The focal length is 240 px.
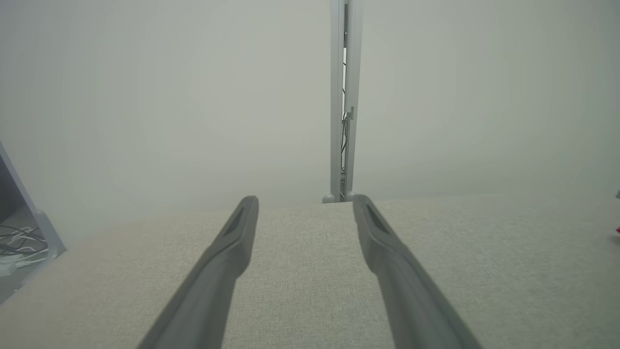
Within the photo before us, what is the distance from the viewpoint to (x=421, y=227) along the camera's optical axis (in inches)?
14.21

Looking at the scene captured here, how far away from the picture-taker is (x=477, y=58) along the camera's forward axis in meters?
0.60

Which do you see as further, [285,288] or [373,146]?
[373,146]

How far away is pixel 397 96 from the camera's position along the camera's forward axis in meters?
0.64

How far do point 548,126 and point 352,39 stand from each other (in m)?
0.65

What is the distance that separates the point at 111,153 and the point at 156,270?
0.55 m

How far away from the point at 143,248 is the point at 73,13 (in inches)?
23.95

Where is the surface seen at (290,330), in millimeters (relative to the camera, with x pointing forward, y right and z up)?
(219, -19, -137)

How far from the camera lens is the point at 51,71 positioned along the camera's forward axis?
55.9 centimetres

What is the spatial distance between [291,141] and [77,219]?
753 millimetres

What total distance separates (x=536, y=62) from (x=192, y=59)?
0.90 m

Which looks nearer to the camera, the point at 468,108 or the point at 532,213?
the point at 532,213

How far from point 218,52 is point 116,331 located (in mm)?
583

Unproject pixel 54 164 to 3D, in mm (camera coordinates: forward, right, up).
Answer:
(659, -758, 62)

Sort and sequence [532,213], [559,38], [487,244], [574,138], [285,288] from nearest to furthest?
[285,288]
[487,244]
[532,213]
[559,38]
[574,138]

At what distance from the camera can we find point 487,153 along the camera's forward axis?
71.1cm

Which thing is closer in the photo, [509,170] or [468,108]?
[468,108]

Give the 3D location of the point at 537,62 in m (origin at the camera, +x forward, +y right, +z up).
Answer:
(0.604, 0.613, 0.331)

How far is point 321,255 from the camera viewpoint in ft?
1.01

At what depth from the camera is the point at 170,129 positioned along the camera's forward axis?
0.64m

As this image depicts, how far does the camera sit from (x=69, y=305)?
257 millimetres

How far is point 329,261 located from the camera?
0.973 feet

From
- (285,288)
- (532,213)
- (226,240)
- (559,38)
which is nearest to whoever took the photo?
(226,240)
